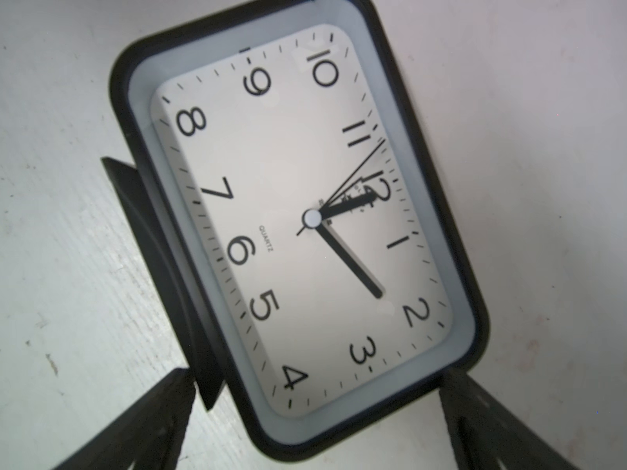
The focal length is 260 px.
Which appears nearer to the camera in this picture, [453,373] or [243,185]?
[453,373]

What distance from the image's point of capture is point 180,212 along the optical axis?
0.100 meters

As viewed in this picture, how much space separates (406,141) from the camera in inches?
4.80

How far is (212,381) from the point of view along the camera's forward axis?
0.098 metres

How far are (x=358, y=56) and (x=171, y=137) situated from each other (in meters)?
0.092

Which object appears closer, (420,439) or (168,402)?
(168,402)

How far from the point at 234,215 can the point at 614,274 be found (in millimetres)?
214

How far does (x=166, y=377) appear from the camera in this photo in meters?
0.089

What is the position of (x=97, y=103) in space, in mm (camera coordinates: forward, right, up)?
(121, -100, 57)

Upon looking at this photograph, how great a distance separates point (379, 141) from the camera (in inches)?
4.98

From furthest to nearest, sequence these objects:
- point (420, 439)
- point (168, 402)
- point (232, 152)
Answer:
1. point (420, 439)
2. point (232, 152)
3. point (168, 402)

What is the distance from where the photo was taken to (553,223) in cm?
14.8

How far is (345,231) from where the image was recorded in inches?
4.82

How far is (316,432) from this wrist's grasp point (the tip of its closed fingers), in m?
0.020

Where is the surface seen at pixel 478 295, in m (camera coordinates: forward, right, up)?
(0.111, 0.069, -0.023)

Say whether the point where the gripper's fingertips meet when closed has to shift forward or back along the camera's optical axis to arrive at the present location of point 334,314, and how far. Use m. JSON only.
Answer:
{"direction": "forward", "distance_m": 0.024}

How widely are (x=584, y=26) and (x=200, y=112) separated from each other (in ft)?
0.713

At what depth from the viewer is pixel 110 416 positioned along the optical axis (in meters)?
0.122

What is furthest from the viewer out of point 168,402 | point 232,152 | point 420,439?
point 420,439

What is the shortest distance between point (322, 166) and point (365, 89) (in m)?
0.042

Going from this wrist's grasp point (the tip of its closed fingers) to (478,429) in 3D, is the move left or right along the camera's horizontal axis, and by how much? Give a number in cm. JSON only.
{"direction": "right", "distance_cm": 4.6}

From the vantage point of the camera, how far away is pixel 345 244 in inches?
4.81

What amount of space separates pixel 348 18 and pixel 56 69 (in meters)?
0.136

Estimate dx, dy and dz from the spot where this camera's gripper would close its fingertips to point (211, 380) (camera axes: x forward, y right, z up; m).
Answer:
(0.003, -0.038, -0.001)

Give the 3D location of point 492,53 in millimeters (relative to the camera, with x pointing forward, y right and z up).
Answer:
(144, 98, 93)

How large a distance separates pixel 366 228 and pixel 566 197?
122 mm

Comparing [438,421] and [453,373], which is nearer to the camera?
[453,373]
